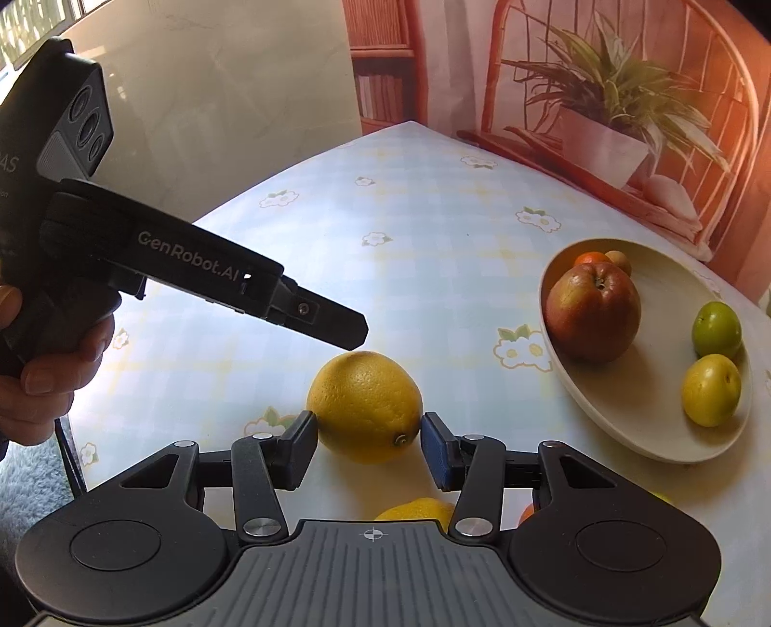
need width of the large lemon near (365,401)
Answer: 4.6cm
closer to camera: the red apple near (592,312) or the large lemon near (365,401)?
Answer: the large lemon
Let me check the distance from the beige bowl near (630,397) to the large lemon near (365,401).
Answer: 17.9cm
